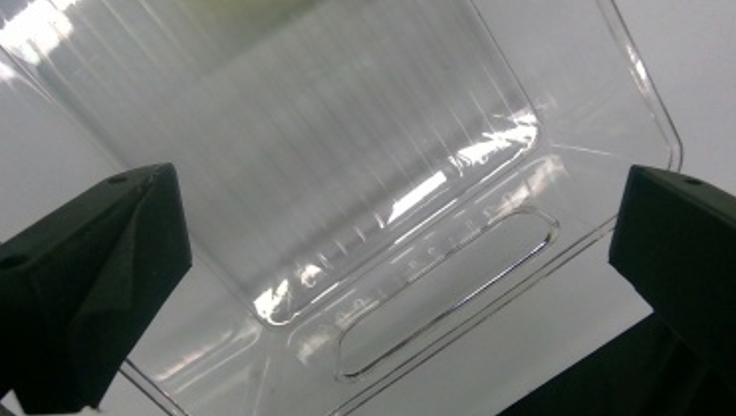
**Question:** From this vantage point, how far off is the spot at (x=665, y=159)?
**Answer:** About 19.8 centimeters.

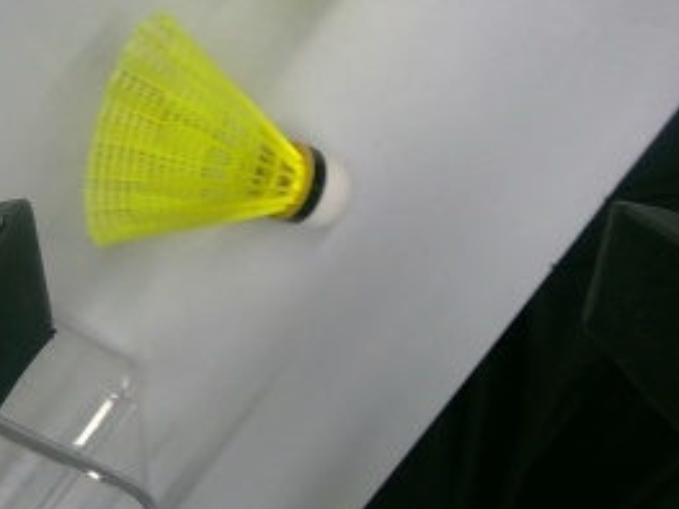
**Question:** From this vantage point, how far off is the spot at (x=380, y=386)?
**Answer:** About 23.5 centimeters.

